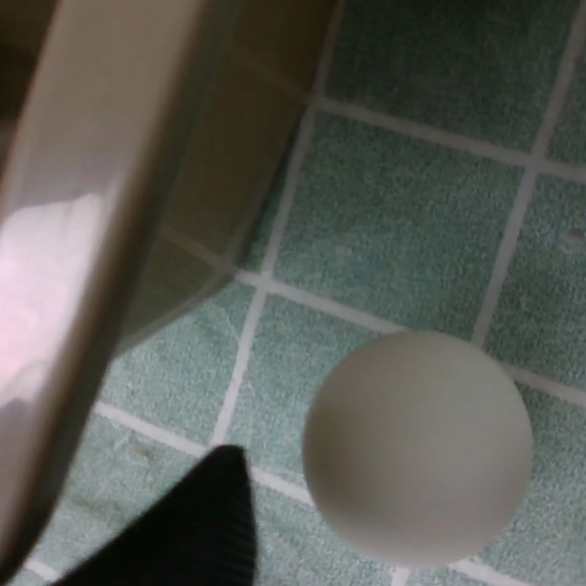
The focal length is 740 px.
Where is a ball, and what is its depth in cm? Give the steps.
Position in the image: (417, 430)
Opposite edges: (303, 449), (531, 449)
Size in the image = 531 - 303 = 228 px
Real size ≈ 3.9 cm
Distance from the camera = focal length · real size / size in the image = 740 · 3.9 / 228 = 12.7 cm
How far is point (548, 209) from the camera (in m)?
0.144
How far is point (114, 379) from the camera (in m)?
0.171
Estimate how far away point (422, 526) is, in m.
0.118
